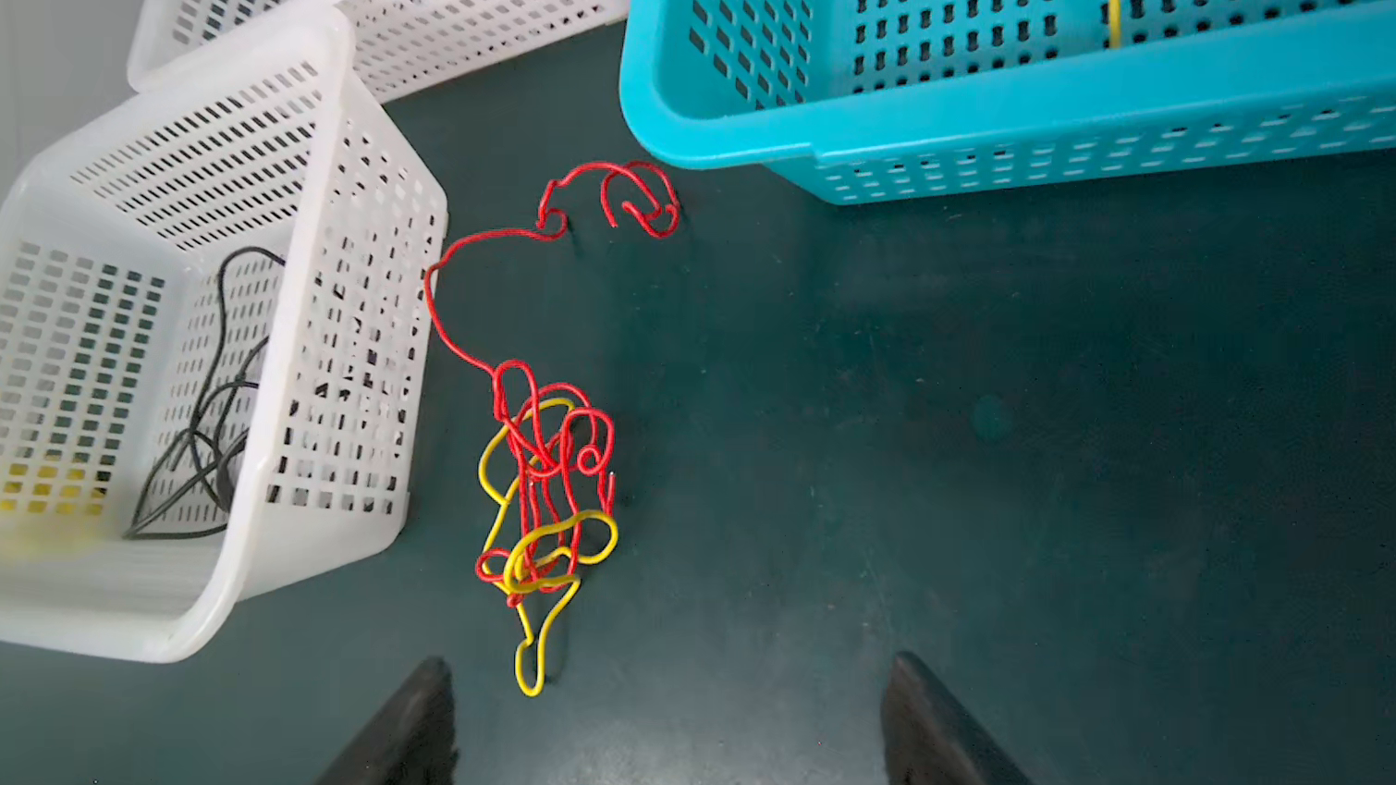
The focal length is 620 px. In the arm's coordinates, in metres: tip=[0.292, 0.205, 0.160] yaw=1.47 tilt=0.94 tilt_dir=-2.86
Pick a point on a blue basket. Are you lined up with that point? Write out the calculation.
Blue basket: at (867, 37)
Spot straight below the gripper: (854, 641)
Offset right in the image: about 0.035 m
Offset up in the image: about 0.228 m
Image right, in the arm's axes = (cos(yaw), sin(yaw)) = (cos(1.47), sin(1.47)) = (0.101, 0.995)
Image up, in the arm's axes = (-sin(yaw), cos(yaw)) = (-0.995, 0.101)
Move = offset right * image right + offset up * image up = 0.035 * (0.101, 0.995) + 0.228 * (-0.995, 0.101) = (-0.223, 0.058) m
Target = tip + move = (0.292, 0.205) + (-0.223, 0.058) = (0.069, 0.263) m
Length of the move = sqrt((-0.223)^2 + 0.058^2) = 0.230 m
Lined up (within 0.02 m)? 0.230 >= 0.02, so no
